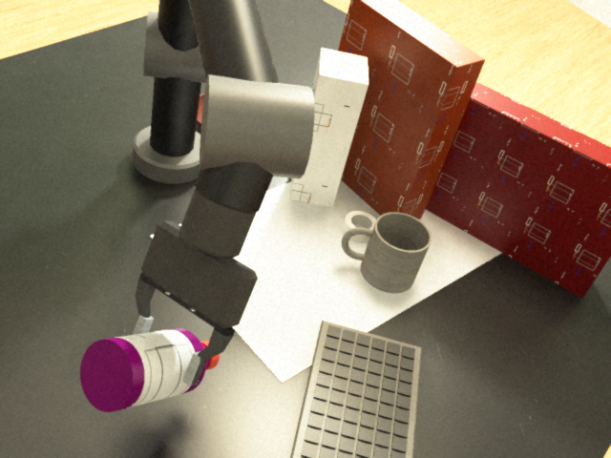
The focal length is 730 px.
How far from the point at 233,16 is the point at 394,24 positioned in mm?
350

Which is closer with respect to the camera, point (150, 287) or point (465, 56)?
point (150, 287)

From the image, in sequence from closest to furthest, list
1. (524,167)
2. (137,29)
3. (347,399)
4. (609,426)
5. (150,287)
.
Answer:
(150,287), (347,399), (609,426), (524,167), (137,29)

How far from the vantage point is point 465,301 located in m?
1.014

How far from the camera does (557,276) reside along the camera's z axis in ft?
3.518

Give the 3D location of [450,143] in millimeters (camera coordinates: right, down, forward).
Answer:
(204, -121, 1034)

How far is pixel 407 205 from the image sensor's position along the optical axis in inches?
42.16

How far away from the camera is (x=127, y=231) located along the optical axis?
3.232 ft

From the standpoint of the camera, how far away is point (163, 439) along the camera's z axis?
2.521 feet

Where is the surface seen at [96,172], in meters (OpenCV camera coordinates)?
(-0.303, -0.082, 1.062)

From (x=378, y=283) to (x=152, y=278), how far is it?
0.372m

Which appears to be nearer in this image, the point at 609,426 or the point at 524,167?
the point at 609,426

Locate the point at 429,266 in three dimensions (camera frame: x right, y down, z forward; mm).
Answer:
(178, 54, 1051)

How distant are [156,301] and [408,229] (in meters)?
0.356

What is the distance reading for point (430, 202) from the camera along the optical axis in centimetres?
113.8

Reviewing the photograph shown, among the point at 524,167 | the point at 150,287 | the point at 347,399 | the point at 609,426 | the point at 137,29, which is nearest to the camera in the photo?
the point at 150,287

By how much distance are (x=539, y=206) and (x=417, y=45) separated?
28.9 cm

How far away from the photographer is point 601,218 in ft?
3.249

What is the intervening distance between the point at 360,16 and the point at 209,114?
47.1 centimetres

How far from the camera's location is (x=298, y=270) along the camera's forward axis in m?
0.993

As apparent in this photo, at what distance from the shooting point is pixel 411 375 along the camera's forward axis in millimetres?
875

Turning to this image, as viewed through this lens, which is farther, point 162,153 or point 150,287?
point 162,153

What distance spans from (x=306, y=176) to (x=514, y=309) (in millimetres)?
349
